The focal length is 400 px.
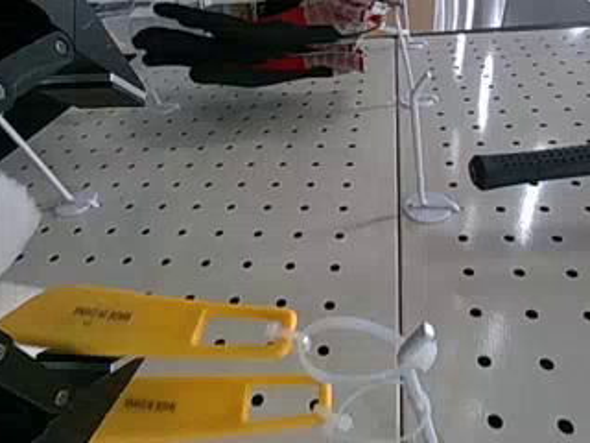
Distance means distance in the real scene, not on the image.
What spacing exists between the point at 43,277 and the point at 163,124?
0.21m

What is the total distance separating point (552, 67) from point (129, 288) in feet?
1.57

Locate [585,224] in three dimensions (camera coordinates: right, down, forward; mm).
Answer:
(190, 2, 247)

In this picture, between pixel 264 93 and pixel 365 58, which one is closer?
pixel 264 93

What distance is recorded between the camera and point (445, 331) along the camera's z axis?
20.9 centimetres

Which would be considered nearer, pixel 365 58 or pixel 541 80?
pixel 541 80

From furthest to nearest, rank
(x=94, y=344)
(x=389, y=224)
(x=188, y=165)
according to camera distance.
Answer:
(x=188, y=165) → (x=389, y=224) → (x=94, y=344)

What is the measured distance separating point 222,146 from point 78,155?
0.15 meters

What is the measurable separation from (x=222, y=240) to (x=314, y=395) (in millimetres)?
132

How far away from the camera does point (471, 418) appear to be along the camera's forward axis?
17.5 cm

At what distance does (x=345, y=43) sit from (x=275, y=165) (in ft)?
0.41

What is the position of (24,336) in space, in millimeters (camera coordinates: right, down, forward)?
(-85, 37, 133)

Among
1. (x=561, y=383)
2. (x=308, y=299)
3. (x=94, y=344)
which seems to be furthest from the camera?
(x=308, y=299)

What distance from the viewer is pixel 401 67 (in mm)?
480

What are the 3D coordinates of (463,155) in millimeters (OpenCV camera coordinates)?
(141, -55, 324)

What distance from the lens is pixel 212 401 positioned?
0.14 metres

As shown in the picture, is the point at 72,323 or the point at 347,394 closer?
the point at 72,323

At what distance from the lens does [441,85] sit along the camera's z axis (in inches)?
16.88

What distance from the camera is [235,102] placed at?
462 mm

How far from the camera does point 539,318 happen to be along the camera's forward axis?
0.672 feet

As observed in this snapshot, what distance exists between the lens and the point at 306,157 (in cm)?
35.5

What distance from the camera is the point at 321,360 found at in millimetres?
208

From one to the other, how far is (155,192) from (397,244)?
20.5 cm
